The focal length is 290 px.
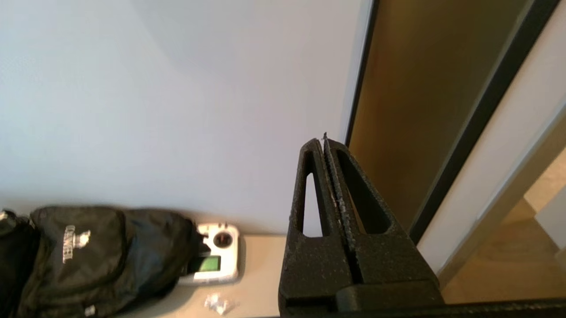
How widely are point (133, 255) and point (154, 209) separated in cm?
13.5

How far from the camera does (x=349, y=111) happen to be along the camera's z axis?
0.58 meters

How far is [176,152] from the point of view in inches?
25.75

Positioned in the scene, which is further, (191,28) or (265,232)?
(265,232)

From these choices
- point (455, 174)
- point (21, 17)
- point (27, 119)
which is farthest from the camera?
point (455, 174)

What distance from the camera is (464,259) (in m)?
1.00

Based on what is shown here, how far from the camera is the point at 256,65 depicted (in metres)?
0.52

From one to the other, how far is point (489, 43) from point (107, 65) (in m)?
0.69

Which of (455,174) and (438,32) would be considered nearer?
(438,32)

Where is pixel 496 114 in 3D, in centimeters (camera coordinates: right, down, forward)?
(43.1, -9.7, 58.2)

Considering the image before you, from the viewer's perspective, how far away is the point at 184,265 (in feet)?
2.30

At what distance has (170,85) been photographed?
1.772 feet

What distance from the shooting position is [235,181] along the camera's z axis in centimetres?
71.9

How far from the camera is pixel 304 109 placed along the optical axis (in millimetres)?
578

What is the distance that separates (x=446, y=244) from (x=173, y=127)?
2.980 ft

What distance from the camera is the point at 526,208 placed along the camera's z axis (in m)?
2.06

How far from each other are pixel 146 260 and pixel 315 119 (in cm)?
52.0

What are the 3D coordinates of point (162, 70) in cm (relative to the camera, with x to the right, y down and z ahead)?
(-22.7, -16.7, 51.9)

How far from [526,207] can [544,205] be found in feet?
0.56

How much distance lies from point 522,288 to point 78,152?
2.25m

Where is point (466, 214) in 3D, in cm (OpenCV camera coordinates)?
(52.1, 15.5, 82.3)

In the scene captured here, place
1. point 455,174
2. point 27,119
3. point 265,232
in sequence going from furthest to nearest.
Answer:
1. point 265,232
2. point 455,174
3. point 27,119

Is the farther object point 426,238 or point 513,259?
point 513,259
